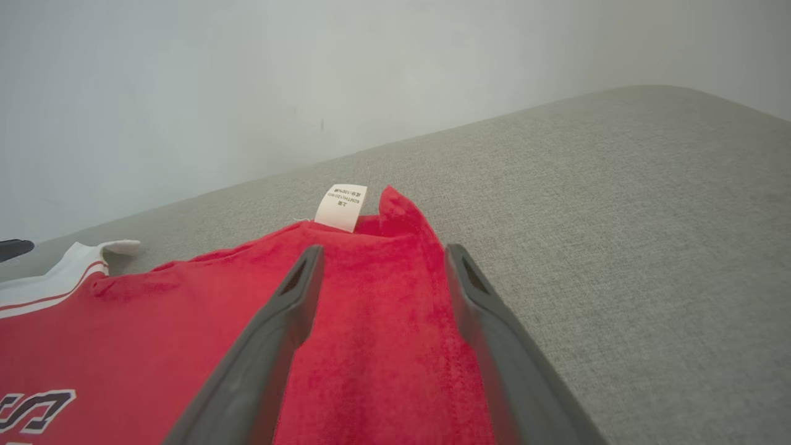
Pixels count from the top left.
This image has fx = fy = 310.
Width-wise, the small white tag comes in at 26 mm.
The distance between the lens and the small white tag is 189 mm.
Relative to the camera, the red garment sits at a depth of 164 mm.
